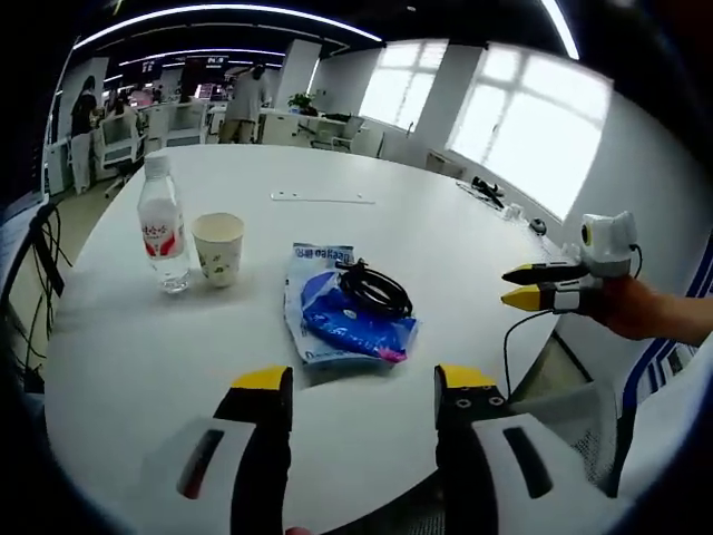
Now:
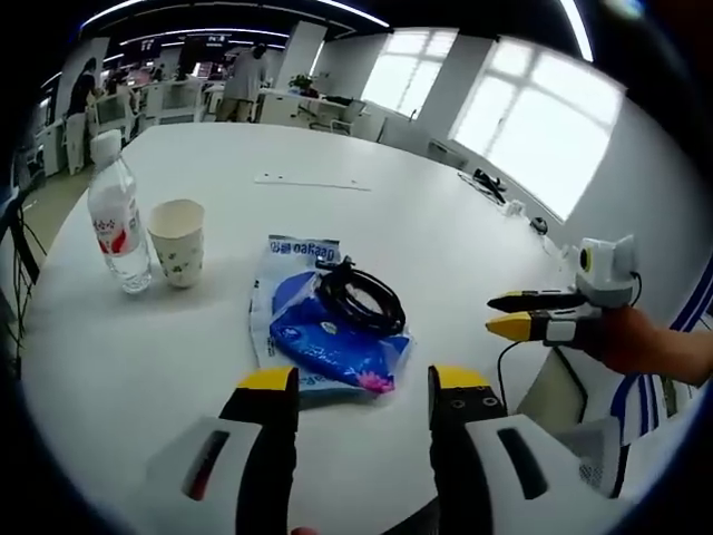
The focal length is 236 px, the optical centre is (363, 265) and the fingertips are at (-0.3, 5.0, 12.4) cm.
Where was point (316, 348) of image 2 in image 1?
[341, 329]
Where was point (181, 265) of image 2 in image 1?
[223, 267]
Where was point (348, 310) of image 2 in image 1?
[365, 299]
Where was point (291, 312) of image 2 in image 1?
[319, 302]
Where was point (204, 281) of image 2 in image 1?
[240, 281]
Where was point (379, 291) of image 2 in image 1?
[389, 286]
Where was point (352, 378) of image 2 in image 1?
[372, 350]
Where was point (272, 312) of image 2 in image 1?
[302, 303]
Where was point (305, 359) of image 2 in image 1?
[332, 338]
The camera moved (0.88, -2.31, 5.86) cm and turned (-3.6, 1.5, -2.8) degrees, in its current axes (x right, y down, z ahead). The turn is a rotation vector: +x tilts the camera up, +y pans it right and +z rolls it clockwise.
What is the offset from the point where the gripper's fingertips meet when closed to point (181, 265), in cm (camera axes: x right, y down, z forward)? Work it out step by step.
Same point in image 1: (223, 267)
Lens distortion: too large to triangulate
Depth by eye ≈ 18.8 cm
Right of the camera ≈ -18.7 cm
Down from the camera ≈ 0.0 cm
Offset = (right, down, depth) - fingertips = (-18.7, 0.0, 18.8) - (-0.3, 5.0, 12.4) = (-18.4, -5.0, 6.4) cm
Between the fingers? no
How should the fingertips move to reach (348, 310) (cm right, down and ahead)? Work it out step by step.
Same point in image 1: (365, 299)
Lens distortion: small
Without the rotation = (365, 299) rotated by (3.6, -1.5, 2.8) degrees = (358, 284)
Disparity in y = 284 - 310 = -26 px
Pixels from centre = 284 - 265 = 19 px
Depth = (focal length · move down - pixels from centre · move ahead) / disparity = (236 · (-2.31) - 19 · 5.86) / (-26) = (-545.16 - 111.34) / (-26) = -656.5 / (-26) = 25.2 cm
Right of the camera = (x - centre x) · depth / focal length = (348 - 363) · 25.2 / 236 = -1.6 cm
Down from the camera = (y - centre y) · depth / focal length = (310 - 265) · 25.2 / 236 = 4.8 cm
Offset = (right, down, depth) - fingertips = (-1.6, 4.8, 25.2) - (-0.3, 5.0, 12.4) = (-1.3, -0.2, 12.8) cm
Between the fingers? no
